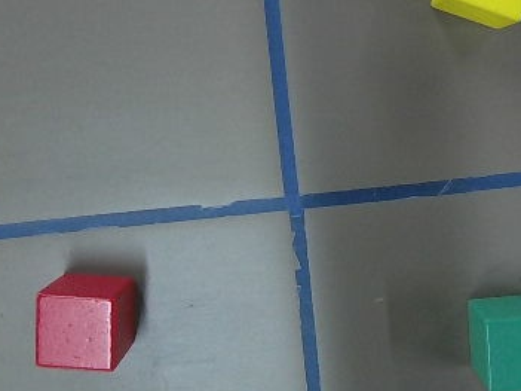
> Turning the photo upside down by flipping it top to bottom, on which side would the green block seen at <517, 336> appear, right or left?
right
> Is the red block seen at <85, 314> the wrong answer to 'which is more to the right in this image, the red block seen at <85, 314> or the green block seen at <517, 336>?'
yes
